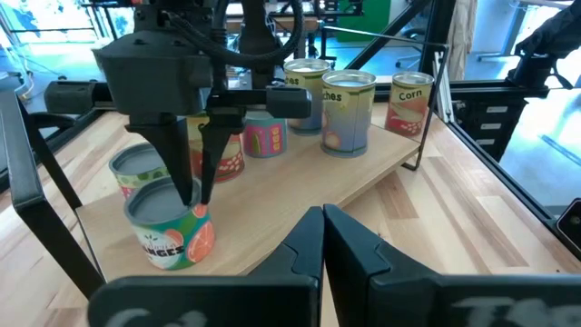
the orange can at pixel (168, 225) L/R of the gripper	Left.
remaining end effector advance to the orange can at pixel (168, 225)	4.0 in.
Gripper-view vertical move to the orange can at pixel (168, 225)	Down.
